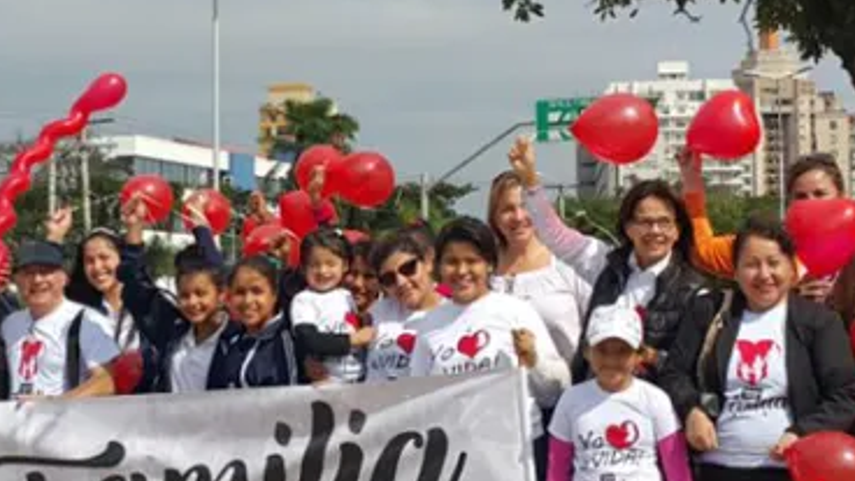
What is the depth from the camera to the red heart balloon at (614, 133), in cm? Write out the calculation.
Edges: (570, 129), (659, 129)
True size across the line of sight ≈ 32.9 cm
Apparent size = 659 - 570 = 89 px
Focal length ≈ 1830 px
Distance from the camera = focal length * true size / apparent size = 1830 * 32.9 / 89 = 676.5 cm
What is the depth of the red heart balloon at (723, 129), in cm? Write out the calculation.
Edges: (686, 130), (761, 129)
True size across the line of sight ≈ 26.4 cm
Apparent size = sqrt((761 - 686)^2 + (130 - 129)^2) = 75 px
Distance from the camera = focal length * true size / apparent size = 1830 * 26.4 / 75 = 644.2 cm
